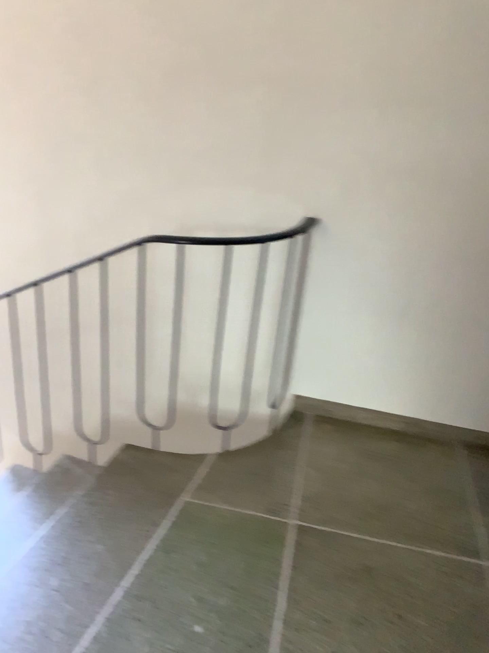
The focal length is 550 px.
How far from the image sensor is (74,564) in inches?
68.0

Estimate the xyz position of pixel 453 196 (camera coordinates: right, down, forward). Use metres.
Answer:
(0.79, -0.46, 2.05)

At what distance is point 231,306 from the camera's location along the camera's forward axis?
2.44 m

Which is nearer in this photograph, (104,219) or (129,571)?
(129,571)

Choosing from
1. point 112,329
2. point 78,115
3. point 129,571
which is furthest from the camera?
point 112,329

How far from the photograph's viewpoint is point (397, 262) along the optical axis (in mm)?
2217

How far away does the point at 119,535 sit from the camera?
184 centimetres

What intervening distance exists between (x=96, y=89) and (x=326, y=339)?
1405 millimetres

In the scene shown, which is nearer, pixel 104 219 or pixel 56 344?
pixel 104 219

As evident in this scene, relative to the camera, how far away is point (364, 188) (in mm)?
2119

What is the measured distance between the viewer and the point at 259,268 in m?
2.36

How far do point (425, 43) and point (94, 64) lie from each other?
124cm

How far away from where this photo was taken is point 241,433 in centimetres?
258

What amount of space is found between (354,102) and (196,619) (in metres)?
1.80

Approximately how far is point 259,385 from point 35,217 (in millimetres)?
1282

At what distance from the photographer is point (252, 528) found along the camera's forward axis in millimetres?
1929

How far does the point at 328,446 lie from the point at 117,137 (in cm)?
157

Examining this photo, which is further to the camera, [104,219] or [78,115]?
[104,219]

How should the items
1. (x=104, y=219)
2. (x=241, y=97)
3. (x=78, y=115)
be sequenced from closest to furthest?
(x=241, y=97) → (x=78, y=115) → (x=104, y=219)

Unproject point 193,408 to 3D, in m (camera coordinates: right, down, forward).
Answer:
(-0.25, 0.44, 2.72)

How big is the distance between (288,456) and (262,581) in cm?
62

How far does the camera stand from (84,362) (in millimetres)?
2725

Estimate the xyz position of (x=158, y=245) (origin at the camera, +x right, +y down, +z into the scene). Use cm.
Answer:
(-35, -30, 220)
